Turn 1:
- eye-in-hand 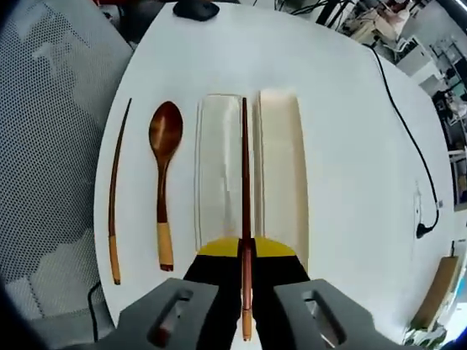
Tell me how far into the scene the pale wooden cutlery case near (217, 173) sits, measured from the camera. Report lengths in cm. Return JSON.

{"result_cm": 19.4}

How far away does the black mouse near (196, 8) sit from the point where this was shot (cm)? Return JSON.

{"result_cm": 22.0}

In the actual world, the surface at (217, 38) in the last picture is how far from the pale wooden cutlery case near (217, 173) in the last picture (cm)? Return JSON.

{"result_cm": 22.8}

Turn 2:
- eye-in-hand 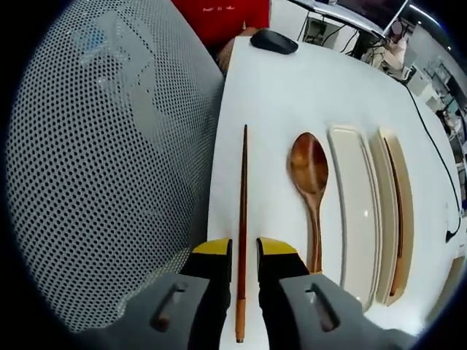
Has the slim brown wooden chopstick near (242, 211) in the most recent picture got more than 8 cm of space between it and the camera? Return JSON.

{"result": true}

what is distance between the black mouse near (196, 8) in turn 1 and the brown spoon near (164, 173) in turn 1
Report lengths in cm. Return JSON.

{"result_cm": 30.9}

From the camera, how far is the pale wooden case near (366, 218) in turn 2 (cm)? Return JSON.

{"result_cm": 12.2}

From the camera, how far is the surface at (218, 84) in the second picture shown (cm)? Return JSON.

{"result_cm": 19.4}

